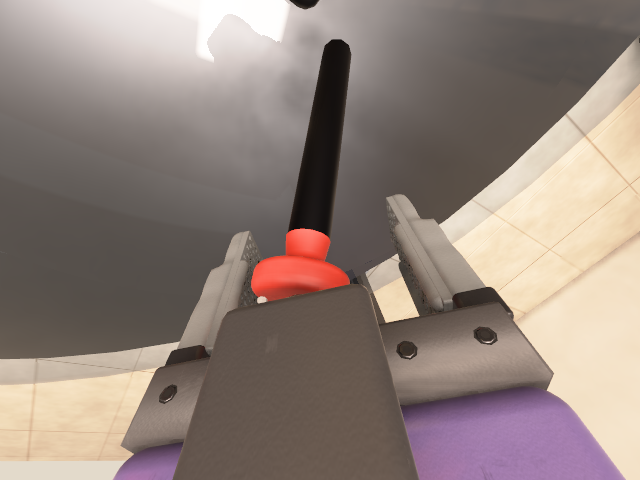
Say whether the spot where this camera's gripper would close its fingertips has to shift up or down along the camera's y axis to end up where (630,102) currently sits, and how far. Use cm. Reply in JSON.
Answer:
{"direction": "up", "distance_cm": 55.4}

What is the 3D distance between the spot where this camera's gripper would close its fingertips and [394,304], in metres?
1.628

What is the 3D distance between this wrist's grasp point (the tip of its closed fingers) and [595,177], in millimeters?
1789

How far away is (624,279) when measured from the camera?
5.306ft

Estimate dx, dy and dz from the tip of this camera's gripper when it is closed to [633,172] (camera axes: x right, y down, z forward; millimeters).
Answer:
(1527, -326, 1189)

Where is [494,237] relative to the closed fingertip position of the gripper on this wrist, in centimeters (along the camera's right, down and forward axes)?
(92.3, -1.0, 130.5)

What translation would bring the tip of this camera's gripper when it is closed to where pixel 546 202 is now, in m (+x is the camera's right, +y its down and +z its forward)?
(1.124, -0.183, 1.215)

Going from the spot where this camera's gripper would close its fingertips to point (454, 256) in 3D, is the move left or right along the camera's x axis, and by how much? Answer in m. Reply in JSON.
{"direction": "right", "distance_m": 0.047}

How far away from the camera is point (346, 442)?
34 mm

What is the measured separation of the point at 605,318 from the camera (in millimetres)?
1630

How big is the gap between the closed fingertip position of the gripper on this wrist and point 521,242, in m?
1.757

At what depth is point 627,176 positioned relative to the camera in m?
1.356

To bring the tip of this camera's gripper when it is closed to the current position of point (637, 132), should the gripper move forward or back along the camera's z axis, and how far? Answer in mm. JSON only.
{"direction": "forward", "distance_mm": 1053}

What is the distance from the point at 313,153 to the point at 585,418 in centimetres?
233.4

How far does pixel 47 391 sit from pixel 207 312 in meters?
2.358

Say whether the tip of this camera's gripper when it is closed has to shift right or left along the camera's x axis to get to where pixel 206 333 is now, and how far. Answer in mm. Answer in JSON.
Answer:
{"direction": "left", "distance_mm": 41}

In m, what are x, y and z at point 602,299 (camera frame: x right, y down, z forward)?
(1.706, 0.359, 1.669)

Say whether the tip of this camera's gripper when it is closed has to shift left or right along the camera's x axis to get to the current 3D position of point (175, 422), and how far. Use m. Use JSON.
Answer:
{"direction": "left", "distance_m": 0.035}

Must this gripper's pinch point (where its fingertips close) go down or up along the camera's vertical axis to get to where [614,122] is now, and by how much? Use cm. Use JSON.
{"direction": "up", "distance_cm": 49.1}

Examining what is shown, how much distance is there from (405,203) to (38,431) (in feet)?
9.647
